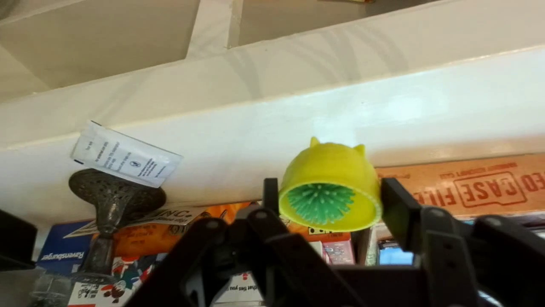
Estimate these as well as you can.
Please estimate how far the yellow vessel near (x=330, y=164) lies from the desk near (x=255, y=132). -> ~0.107 metres
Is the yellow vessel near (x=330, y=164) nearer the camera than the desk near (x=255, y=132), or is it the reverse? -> The yellow vessel, by the look of it.
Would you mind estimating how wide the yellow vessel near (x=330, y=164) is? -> Best guess: 0.048 metres.
